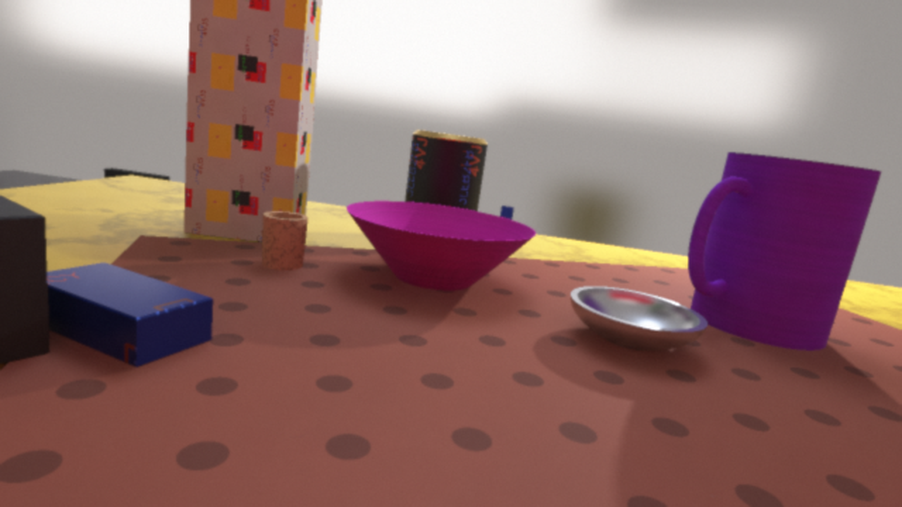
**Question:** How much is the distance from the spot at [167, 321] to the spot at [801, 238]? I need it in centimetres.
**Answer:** 37 centimetres.

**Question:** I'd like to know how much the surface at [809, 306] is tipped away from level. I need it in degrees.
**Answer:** 89°.

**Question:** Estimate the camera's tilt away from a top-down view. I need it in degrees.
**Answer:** 77°.

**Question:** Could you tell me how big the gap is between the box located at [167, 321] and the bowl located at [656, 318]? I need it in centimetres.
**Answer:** 20 centimetres.

